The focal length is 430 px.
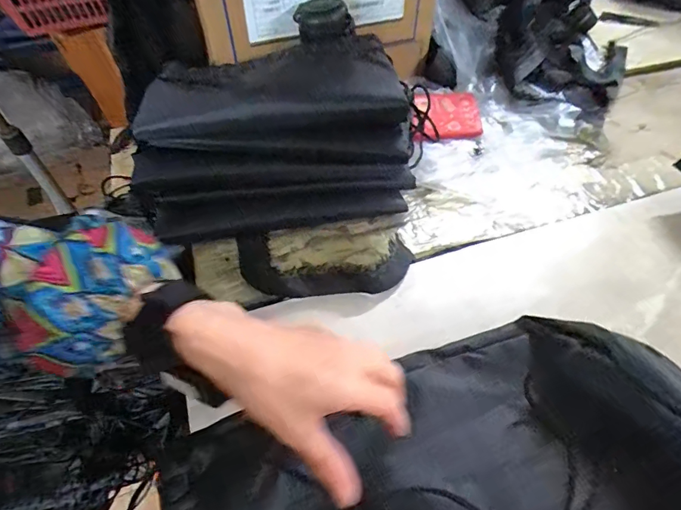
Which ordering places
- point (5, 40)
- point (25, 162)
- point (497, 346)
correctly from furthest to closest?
point (5, 40) > point (25, 162) > point (497, 346)

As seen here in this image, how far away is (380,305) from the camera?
16.26 inches

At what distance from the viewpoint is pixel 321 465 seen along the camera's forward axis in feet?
0.897

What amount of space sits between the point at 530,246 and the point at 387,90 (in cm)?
22.4

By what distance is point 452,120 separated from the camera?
59.2 cm

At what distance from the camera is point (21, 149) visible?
1.014 metres

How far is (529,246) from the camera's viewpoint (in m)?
0.461

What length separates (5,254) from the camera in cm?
26.7

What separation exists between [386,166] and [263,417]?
31.0 cm

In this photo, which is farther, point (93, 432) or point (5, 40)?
point (5, 40)

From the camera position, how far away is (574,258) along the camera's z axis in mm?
448

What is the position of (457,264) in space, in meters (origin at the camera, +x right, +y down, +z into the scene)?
(0.123, 0.010, 0.452)

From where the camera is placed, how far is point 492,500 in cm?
30.6

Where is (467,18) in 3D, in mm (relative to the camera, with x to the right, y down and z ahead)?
(197, -367, 667)

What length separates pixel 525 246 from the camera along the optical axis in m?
0.462

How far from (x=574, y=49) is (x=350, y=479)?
694mm

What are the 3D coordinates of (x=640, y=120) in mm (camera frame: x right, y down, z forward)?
(430, -194, 616)

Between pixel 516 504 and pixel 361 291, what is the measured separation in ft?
0.700

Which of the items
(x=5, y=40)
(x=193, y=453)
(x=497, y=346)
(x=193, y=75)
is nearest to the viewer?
(x=193, y=453)

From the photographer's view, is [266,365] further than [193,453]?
No

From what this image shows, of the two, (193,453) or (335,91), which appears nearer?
(193,453)

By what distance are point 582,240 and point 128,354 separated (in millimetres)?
443

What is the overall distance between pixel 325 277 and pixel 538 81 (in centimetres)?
48.2
